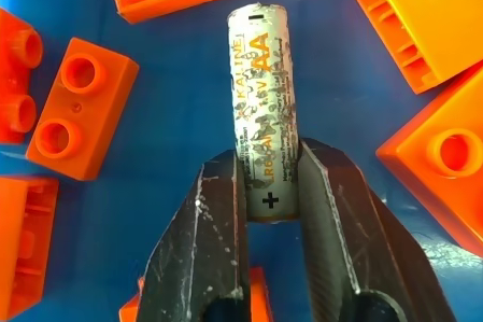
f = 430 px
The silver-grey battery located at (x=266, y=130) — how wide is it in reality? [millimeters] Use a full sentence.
For the silver-grey battery located at (x=266, y=130), the width is 14 millimetres.
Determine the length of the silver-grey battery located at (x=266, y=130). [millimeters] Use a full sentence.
The length of the silver-grey battery located at (x=266, y=130) is about 50 millimetres.
